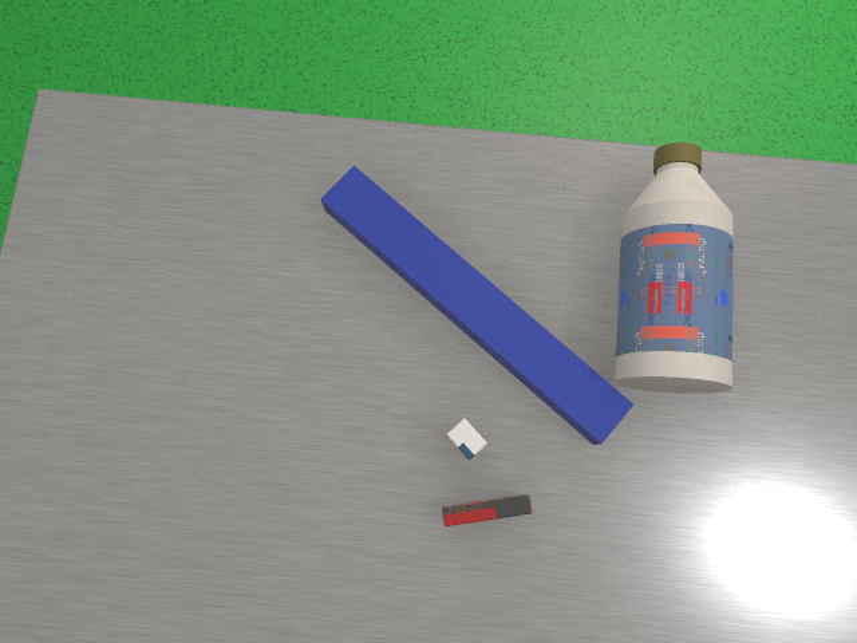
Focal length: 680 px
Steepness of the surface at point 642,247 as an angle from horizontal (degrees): 55 degrees
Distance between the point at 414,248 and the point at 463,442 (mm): 134 mm
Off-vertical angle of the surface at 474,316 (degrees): 90 degrees
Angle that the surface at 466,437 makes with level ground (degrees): 0 degrees
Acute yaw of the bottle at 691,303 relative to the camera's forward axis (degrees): 1 degree
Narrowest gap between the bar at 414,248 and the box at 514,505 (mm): 54 mm
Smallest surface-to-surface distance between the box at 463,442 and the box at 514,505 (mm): 26 mm
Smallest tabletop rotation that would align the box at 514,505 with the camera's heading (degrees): 77 degrees
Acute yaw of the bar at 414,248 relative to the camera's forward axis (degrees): 53 degrees
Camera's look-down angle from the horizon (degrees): 78 degrees
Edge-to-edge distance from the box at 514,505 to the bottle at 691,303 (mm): 89 mm
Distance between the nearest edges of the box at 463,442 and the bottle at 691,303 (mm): 92 mm
